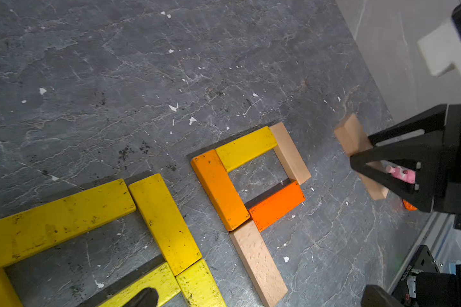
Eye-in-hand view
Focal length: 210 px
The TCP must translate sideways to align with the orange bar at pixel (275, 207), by 0.8in right.
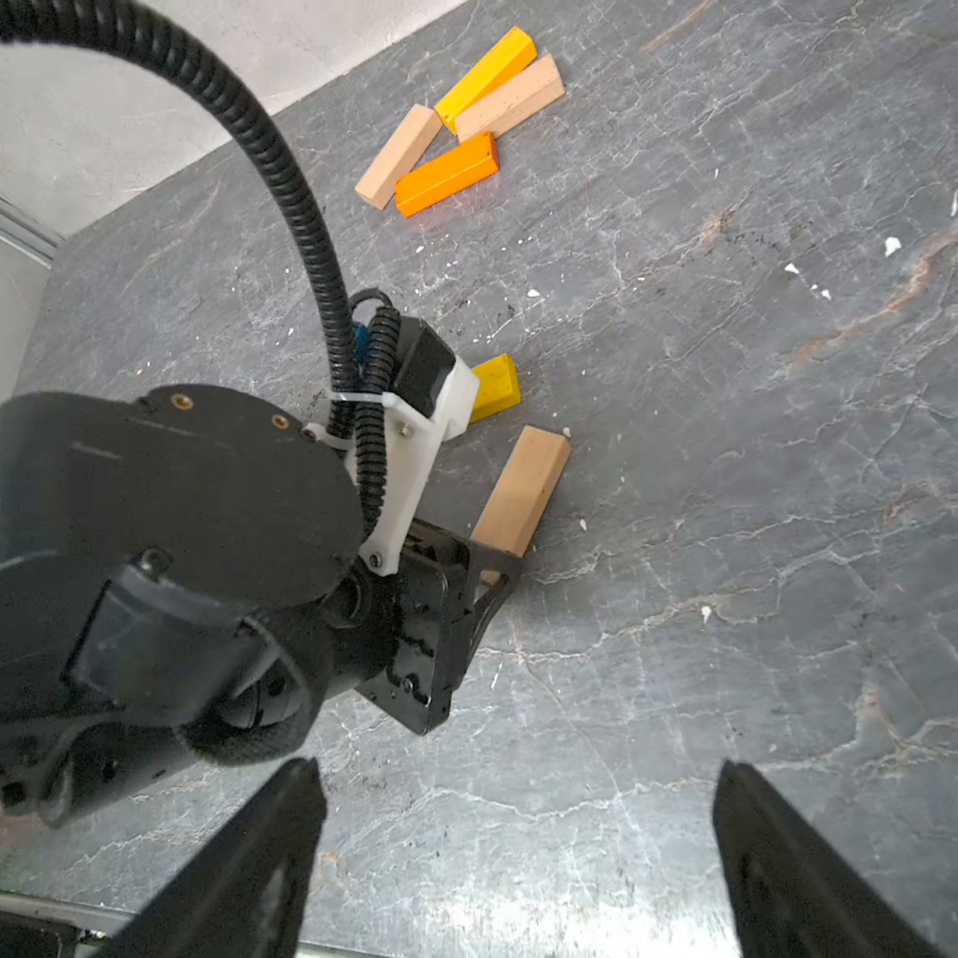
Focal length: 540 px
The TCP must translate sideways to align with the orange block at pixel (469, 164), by 1.8in left.
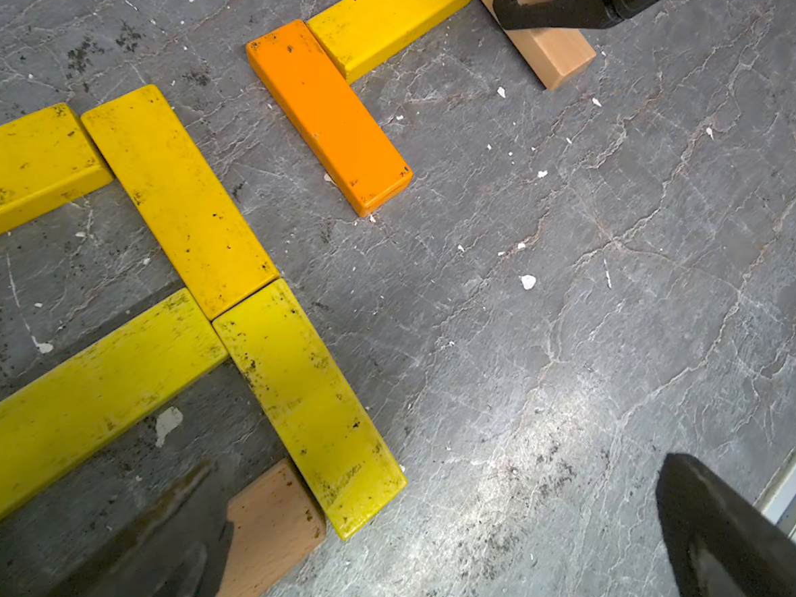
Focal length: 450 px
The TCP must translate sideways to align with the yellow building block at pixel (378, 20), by 1.3in left.
